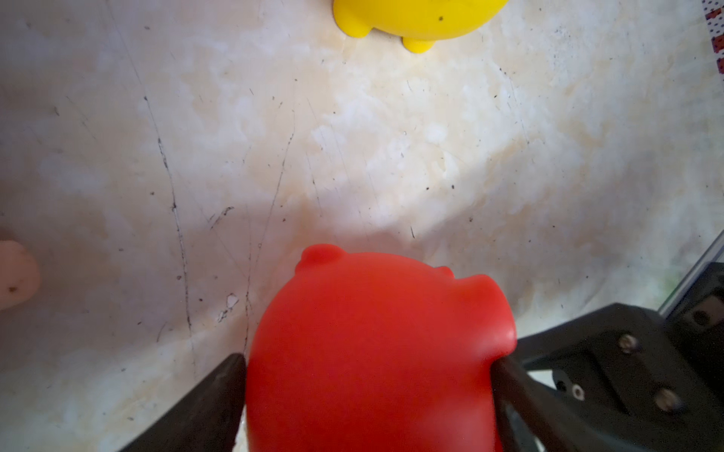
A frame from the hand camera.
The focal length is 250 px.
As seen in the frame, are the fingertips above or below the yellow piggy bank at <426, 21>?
The fingertips appear below the yellow piggy bank at <426, 21> in the frame.
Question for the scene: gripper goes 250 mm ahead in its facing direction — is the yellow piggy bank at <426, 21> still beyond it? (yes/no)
No.
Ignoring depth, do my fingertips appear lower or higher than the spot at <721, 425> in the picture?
In the picture, the fingertips appear higher than the spot at <721, 425>.
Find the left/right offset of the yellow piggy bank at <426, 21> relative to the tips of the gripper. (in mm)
Something like 33 mm right.
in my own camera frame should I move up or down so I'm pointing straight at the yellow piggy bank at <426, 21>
That's a move up.
